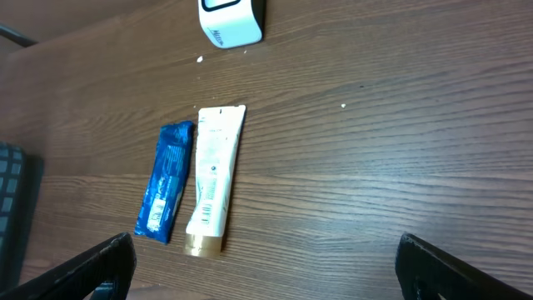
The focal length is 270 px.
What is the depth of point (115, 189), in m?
0.480
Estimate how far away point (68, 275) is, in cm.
6.5
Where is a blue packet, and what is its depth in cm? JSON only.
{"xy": [165, 186], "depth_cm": 39.2}
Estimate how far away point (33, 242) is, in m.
0.538
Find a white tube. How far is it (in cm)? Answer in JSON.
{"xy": [221, 120], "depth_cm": 40.2}
